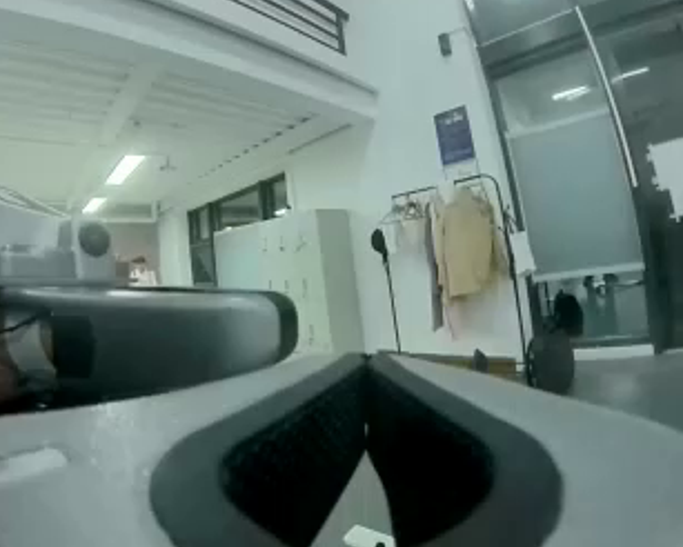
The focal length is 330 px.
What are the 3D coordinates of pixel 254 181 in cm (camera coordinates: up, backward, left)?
(118.6, -429.9, 117.1)

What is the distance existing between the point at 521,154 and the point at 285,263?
7.549 feet

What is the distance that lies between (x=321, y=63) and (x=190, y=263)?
4608 mm

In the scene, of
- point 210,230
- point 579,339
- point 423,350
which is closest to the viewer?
point 579,339

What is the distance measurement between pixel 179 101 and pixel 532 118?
9.683 ft

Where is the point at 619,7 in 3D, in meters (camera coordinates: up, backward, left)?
(1.793, -1.443, -2.035)

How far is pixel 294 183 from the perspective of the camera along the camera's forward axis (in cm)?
358.6

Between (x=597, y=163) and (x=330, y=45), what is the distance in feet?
8.269

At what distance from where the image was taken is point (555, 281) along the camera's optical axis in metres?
2.386

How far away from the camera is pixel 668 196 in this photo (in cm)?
168.2

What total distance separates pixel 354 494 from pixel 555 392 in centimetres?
135.1

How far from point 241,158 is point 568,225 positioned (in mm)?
3715

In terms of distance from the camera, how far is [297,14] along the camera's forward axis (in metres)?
2.285

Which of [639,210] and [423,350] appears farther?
[423,350]

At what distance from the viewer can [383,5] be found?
246.4 cm

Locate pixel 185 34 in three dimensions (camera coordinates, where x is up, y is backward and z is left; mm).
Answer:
(1324, -1541, 951)

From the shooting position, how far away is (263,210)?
4421 mm

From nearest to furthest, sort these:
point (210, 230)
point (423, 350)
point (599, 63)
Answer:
point (599, 63) → point (423, 350) → point (210, 230)

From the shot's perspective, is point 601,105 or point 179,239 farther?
point 179,239

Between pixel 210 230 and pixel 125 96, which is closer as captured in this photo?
pixel 125 96

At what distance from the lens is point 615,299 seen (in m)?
2.113

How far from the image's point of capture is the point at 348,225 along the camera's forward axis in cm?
314.5

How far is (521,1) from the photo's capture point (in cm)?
191.9
